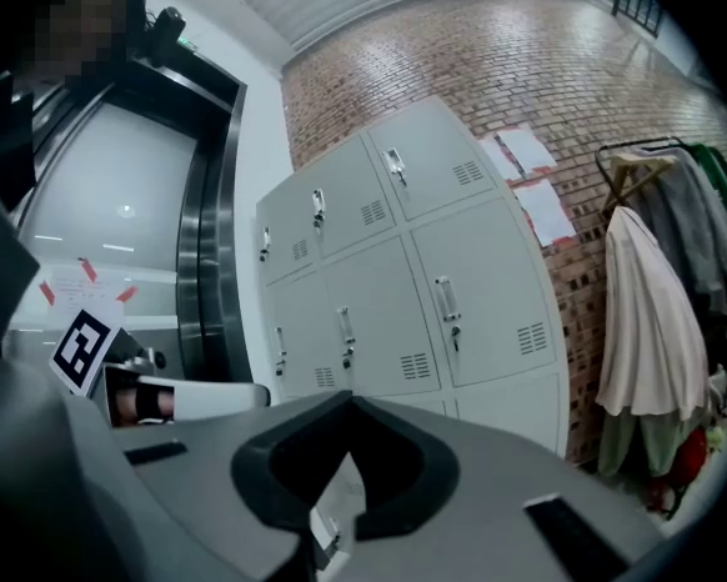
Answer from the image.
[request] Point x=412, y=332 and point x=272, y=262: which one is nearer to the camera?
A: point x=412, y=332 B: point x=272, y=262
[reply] A: point x=412, y=332
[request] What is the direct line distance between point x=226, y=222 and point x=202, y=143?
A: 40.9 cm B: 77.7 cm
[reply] B: 77.7 cm
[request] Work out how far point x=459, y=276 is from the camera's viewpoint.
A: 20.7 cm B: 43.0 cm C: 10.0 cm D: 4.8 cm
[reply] B: 43.0 cm
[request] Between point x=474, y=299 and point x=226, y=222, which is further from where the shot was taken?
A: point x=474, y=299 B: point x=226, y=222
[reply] B: point x=226, y=222
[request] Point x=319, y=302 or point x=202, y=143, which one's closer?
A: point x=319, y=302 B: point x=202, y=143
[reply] A: point x=319, y=302
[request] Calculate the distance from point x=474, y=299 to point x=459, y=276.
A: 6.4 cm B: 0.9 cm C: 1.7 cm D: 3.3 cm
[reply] A: 6.4 cm
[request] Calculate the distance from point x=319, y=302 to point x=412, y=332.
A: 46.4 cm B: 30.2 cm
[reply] B: 30.2 cm
